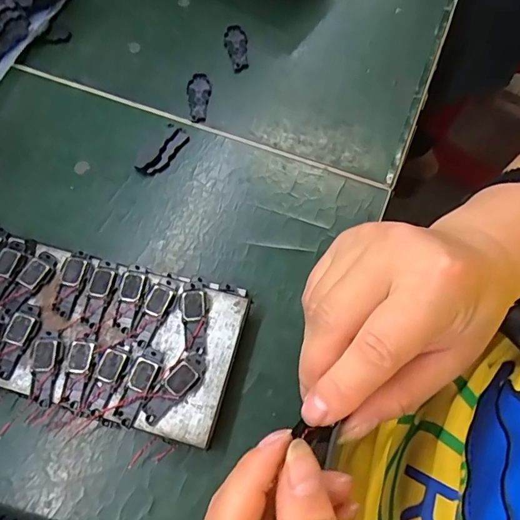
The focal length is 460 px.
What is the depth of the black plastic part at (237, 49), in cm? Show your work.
Endpoints: (235, 25), (236, 73)
True size ≈ 3.6 cm
Size in pixels = √((236 − 235)² + (73 − 25)²) = 48 px
Distance from the camera = focal length × true size ÷ size in pixels = 460 × 3.6 ÷ 48 = 34.5 cm
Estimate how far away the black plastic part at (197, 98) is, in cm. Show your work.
Endpoints: (199, 73), (199, 122)
True size ≈ 3.5 cm
Size in pixels = 122 − 73 = 49 px
Distance from the camera = focal length × true size ÷ size in pixels = 460 × 3.5 ÷ 49 = 32.9 cm
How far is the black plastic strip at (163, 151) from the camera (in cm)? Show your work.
Endpoints: (141, 174), (187, 133)
True size ≈ 4.0 cm
Size in pixels = √((187 − 141)² + (174 − 133)²) = 62 px
Distance from the camera = focal length × true size ÷ size in pixels = 460 × 4.0 ÷ 62 = 29.7 cm
